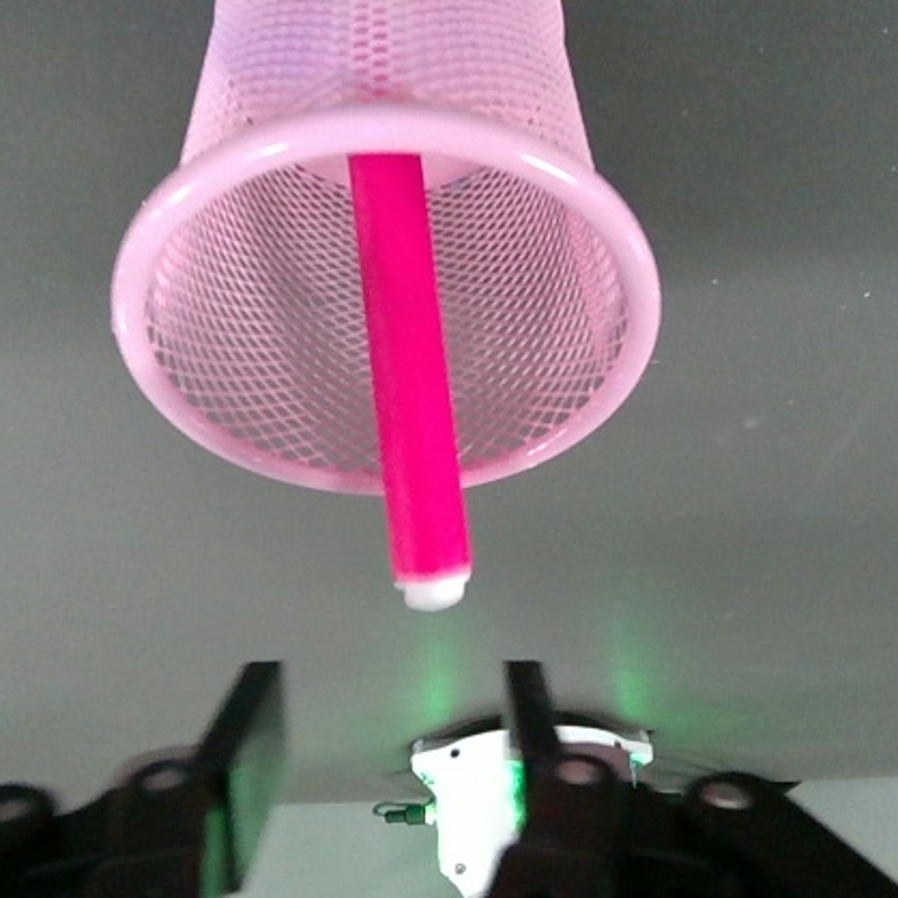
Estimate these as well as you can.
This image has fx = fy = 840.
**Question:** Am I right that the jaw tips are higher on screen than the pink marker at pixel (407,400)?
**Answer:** no

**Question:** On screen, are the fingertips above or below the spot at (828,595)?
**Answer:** below

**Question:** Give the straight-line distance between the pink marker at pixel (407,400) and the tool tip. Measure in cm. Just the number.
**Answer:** 6.9

